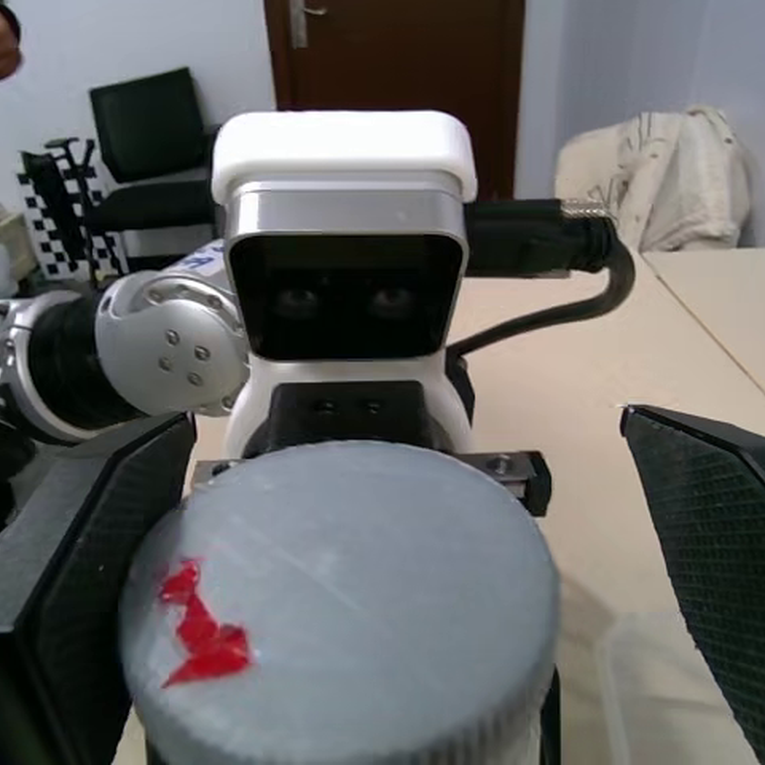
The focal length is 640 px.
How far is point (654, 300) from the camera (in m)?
0.593
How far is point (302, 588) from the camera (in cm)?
6.8
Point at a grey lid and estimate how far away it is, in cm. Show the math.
Pixel: (389, 580)
Edge pixels: (123, 604), (557, 604)
Size in pixels = 557 - 123 = 434 px
Real size ~ 4.7 cm
Depth = focal length * real size / size in pixels = 640 * 4.7 / 434 = 6.9 cm
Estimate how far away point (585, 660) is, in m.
0.281
